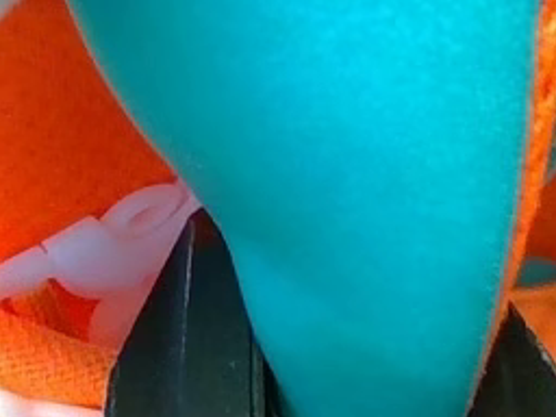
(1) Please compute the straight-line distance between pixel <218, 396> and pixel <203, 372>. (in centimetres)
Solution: 0.4
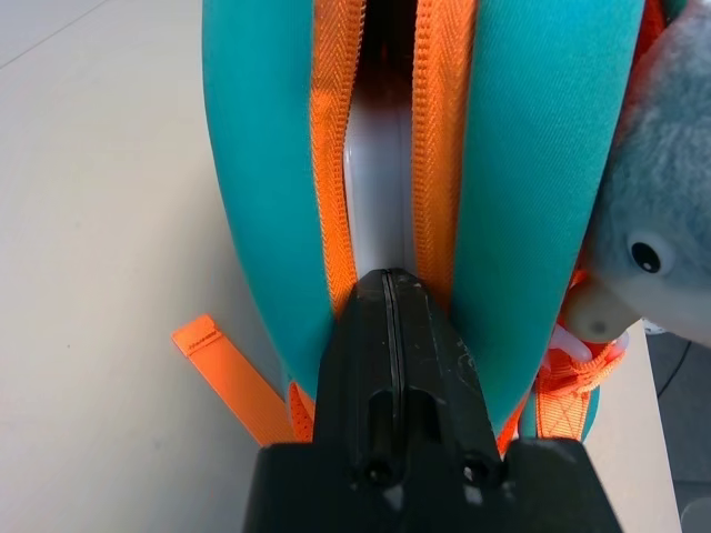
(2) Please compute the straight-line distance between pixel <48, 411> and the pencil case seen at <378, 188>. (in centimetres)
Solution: 22.1
